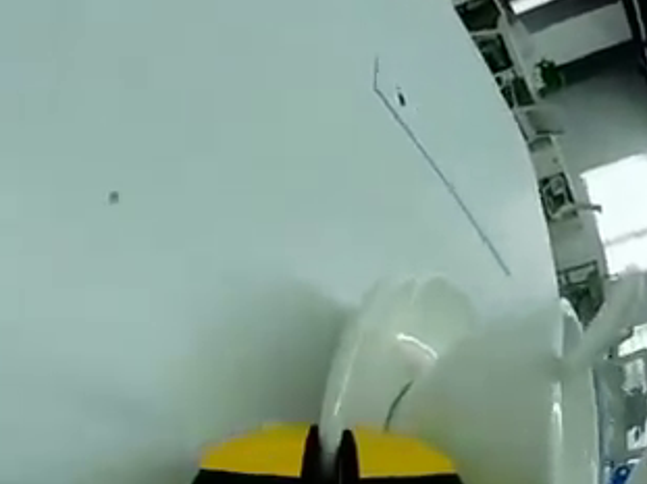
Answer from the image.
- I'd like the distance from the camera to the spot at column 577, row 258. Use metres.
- 4.614 meters
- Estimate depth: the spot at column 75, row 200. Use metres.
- 0.105 meters
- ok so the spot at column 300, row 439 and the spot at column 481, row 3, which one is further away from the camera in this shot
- The spot at column 481, row 3
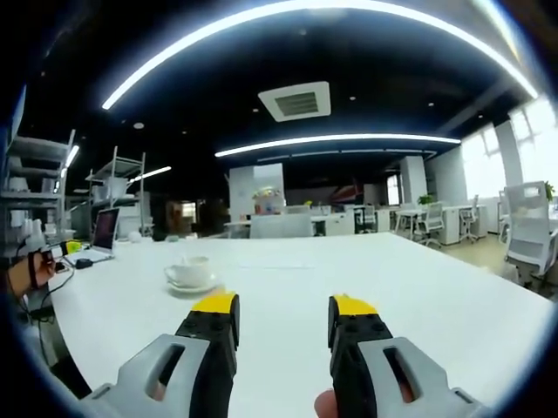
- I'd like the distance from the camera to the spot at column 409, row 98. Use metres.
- 2.075 meters
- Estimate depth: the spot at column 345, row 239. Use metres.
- 0.938 meters
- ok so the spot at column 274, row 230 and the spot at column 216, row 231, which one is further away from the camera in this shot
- The spot at column 216, row 231
